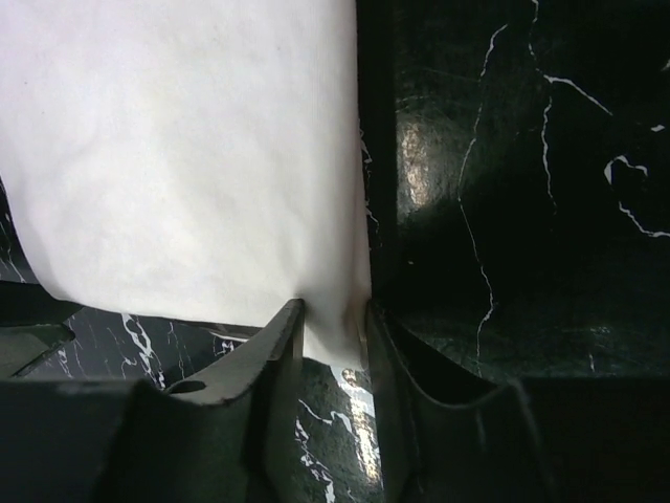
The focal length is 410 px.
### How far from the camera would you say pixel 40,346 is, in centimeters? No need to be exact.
23 centimeters

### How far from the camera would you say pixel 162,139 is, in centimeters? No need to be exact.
15 centimeters

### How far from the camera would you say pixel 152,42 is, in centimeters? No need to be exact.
14 centimeters

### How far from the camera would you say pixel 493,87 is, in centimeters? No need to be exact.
10 centimeters

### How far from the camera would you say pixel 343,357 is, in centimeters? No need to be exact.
15 centimeters

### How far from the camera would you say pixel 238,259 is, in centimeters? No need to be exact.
15 centimeters

